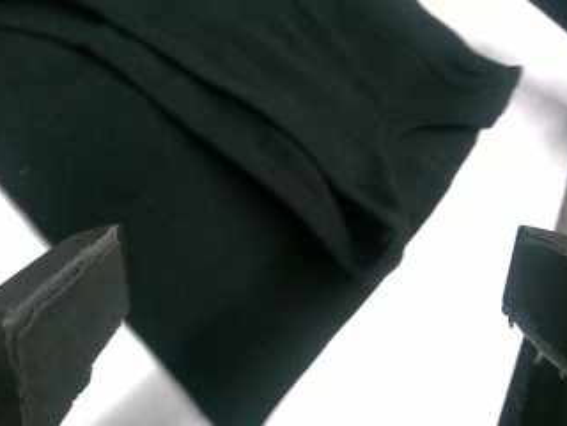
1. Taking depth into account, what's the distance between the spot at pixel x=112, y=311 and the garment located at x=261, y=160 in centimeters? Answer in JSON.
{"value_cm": 12.8}
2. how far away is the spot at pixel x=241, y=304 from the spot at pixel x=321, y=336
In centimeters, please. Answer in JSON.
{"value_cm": 3.7}
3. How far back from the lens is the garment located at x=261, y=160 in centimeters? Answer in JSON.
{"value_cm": 19.8}
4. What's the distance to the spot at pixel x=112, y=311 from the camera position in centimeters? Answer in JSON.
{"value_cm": 8.1}
